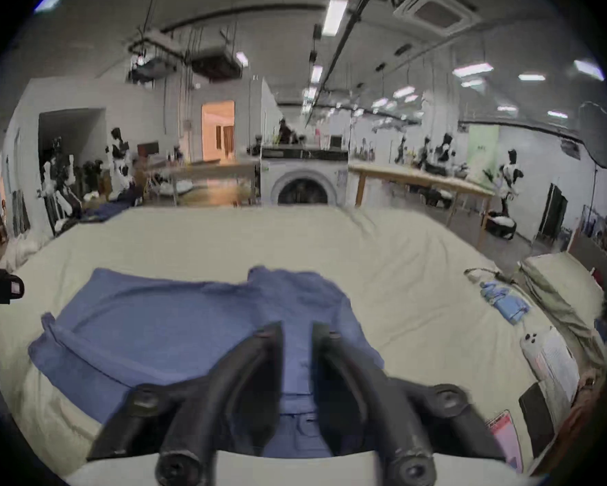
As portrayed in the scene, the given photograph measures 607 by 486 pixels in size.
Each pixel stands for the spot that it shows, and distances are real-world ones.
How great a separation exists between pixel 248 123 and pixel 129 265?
6058mm

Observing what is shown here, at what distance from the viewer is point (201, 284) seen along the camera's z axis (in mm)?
342

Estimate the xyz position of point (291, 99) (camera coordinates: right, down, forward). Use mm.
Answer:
(-413, -5551, 6212)

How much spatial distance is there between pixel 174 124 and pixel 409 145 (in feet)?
24.33

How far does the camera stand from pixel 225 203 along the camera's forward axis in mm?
1396

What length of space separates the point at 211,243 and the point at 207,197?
4.061ft

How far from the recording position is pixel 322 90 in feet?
19.67

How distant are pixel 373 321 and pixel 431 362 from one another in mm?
128

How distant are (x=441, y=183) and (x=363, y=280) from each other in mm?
1344

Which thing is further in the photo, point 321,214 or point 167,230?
point 321,214

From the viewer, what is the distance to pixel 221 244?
0.53 meters

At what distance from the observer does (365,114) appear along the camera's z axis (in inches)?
243.61

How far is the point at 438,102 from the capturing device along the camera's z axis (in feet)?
13.13

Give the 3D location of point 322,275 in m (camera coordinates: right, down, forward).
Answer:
(0.044, 0.072, 0.434)

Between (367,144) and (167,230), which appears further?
(367,144)

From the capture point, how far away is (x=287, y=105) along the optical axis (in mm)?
6364

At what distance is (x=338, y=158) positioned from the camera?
1.18m

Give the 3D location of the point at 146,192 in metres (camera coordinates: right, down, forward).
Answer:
(-3.545, -1.133, 3.356)

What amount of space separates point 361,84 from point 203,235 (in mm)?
8288

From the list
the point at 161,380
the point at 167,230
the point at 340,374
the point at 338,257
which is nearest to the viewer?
the point at 340,374

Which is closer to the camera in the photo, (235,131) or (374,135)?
(235,131)

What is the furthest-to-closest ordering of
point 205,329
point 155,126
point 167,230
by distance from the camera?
point 155,126 > point 167,230 > point 205,329

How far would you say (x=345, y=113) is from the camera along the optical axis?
6.32 meters
